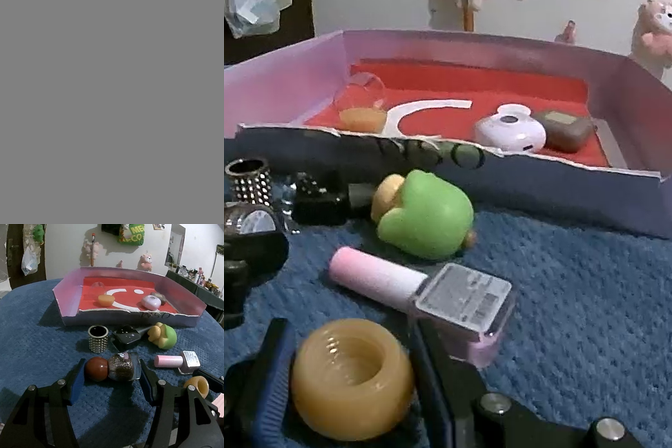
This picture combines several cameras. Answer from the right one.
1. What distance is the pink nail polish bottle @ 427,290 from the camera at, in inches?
Looks like 5.6 inches.
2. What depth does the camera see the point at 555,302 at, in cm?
The point at 555,302 sits about 16.8 centimetres away.
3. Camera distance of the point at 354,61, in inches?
About 16.1 inches.
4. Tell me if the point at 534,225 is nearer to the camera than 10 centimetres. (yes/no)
No
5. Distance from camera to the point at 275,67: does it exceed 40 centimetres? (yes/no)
No
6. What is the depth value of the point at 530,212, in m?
Close to 0.224 metres.
